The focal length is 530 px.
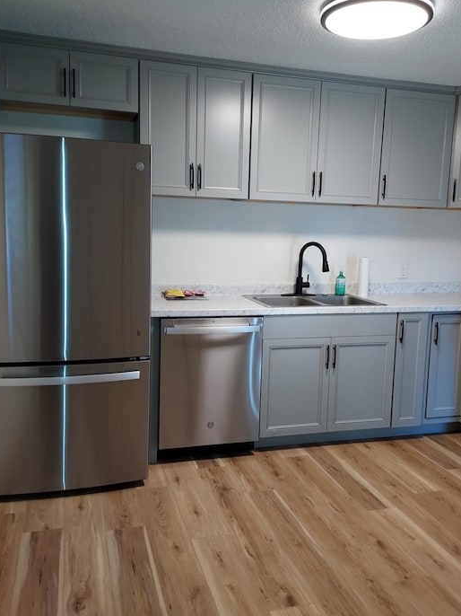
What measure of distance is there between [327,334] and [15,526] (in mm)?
1920

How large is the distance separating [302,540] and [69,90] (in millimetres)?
2519

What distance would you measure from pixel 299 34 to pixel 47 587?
2684 millimetres

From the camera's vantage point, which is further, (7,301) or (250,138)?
(250,138)

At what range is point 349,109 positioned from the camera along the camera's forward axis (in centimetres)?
331

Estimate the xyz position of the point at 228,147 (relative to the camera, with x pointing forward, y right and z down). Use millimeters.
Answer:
(3134, -13, -958)

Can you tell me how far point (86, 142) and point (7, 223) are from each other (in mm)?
511

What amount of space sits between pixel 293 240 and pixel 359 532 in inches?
76.2

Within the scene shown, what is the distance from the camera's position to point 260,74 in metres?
3.12

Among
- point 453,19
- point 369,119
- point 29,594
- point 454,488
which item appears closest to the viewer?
point 29,594

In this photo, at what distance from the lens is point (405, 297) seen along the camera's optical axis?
3.65m

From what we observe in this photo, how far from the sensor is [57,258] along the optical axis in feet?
8.05

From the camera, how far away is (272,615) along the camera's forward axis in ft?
6.18

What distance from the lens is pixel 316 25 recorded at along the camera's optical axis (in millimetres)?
2481

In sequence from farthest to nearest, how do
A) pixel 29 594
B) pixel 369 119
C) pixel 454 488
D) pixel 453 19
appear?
pixel 369 119
pixel 454 488
pixel 453 19
pixel 29 594

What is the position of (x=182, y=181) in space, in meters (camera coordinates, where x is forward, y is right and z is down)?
(3.08, -0.28, -0.74)

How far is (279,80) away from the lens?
3160 millimetres

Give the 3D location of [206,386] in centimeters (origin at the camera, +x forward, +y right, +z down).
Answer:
(302, -13, 44)

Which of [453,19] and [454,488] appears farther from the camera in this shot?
[454,488]

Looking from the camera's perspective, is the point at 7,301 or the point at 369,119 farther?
the point at 369,119

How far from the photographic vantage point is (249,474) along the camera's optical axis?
2.94 meters

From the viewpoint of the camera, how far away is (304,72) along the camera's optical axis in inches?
125

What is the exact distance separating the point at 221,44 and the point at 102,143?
0.91 m
